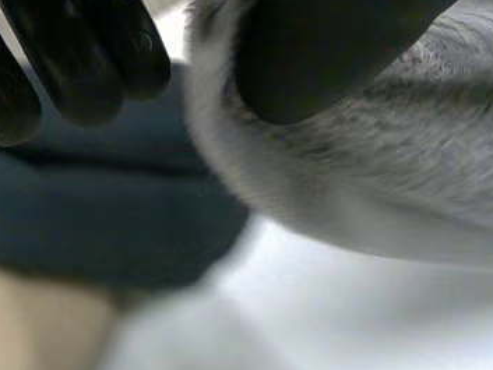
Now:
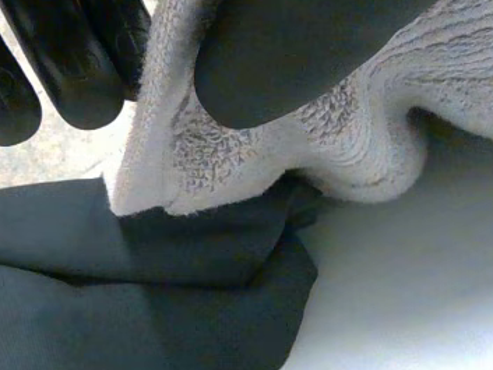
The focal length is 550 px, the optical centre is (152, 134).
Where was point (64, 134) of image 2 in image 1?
hidden
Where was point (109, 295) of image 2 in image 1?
[73, 180]
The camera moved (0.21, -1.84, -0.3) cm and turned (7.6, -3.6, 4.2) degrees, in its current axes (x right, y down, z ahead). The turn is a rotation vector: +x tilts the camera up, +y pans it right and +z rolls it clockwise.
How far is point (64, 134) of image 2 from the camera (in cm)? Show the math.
In image 1: hidden, so can't triangulate
Estimated depth ≈ 70.5 cm
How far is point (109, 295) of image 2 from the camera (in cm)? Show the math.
In image 1: (73, 180)
Lens distortion: small
Without the rotation = (73, 180) rotated by (-7.6, 3.6, -4.2) degrees = (113, 259)
Shift in y = 259 - 295 = -36 px
Pixels from centre = 259 - 134 = 125 px
Depth = (focal length · move down - pixels from centre · move ahead) / shift = (550 · (-1.84) - 125 · (-0.3)) / (-36) = (-1012 - (-37.5)) / (-36) = -974.5 / (-36) = 27.1 cm
